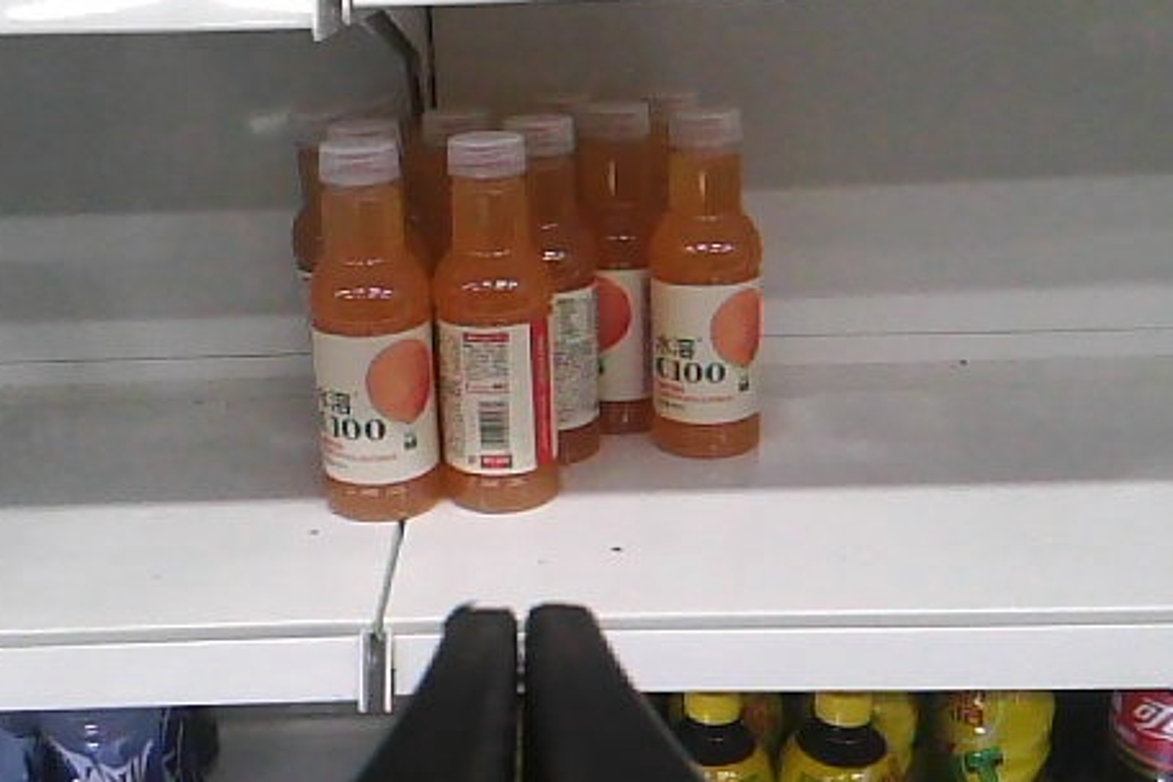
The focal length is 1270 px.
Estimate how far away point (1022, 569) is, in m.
0.602
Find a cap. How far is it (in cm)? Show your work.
Position in the image: (698, 127)
Endpoints: (670, 128), (742, 128)
Size in the image = 742 - 670 = 72 px
Physical size: about 3.9 cm
Depth = focal length * physical size / size in the image = 1270 * 3.9 / 72 = 68.8 cm
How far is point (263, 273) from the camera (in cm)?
87.6
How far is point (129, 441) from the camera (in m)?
0.794
